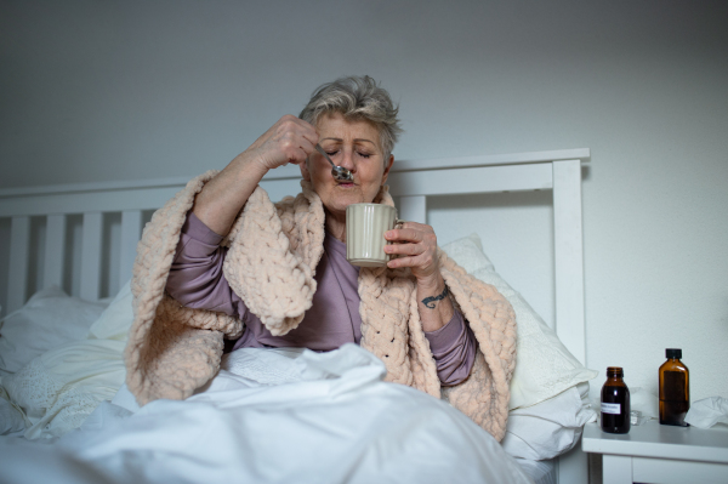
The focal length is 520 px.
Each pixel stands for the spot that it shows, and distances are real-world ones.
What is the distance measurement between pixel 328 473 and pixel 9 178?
1.99 m

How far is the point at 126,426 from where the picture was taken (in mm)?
547

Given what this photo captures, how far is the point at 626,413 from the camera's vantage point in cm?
102

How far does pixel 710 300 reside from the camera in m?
1.32

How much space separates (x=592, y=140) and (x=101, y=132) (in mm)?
1623

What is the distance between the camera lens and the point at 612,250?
1398 mm

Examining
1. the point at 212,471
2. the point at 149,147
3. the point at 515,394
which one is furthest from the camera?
the point at 149,147

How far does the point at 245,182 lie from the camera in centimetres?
91

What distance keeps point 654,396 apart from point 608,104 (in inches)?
30.4

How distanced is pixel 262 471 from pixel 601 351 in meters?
1.15

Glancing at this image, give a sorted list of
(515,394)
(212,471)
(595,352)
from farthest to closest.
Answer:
(595,352)
(515,394)
(212,471)

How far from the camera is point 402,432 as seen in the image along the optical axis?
564mm

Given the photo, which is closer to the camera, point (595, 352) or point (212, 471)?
point (212, 471)

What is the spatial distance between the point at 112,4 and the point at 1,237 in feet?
3.09

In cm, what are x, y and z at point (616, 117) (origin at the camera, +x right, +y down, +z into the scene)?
(68, -34, 142)

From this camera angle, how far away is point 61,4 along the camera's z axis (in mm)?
1926

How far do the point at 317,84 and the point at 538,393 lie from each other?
1.14 metres

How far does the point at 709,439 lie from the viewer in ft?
3.10

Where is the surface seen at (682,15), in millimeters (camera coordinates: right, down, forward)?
(842, -600, 1388)

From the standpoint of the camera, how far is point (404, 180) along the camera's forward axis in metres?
1.48

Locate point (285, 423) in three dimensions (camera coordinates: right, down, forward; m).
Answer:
(-0.08, 0.19, 0.54)

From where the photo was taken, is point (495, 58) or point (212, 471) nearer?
point (212, 471)

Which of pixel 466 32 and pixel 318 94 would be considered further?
pixel 466 32
